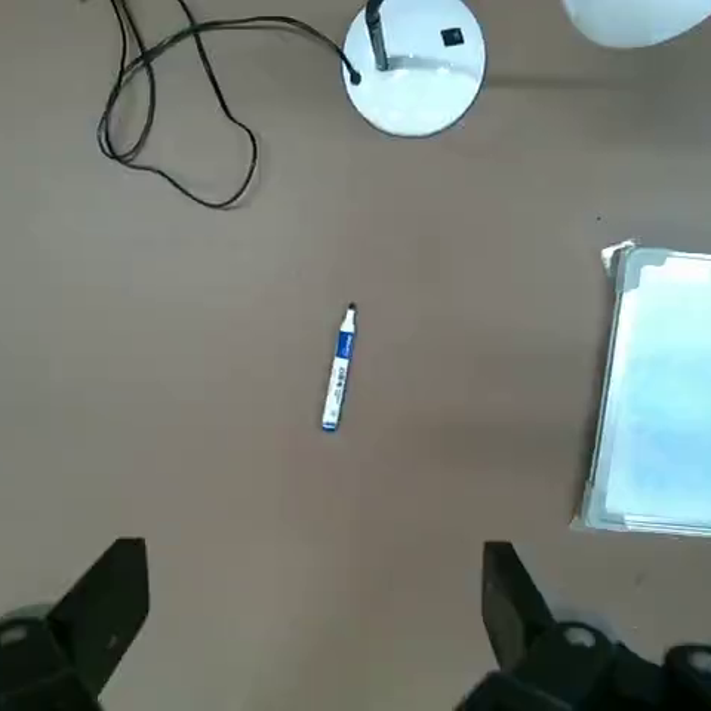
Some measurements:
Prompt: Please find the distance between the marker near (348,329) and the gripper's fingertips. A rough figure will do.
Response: About 45 centimeters

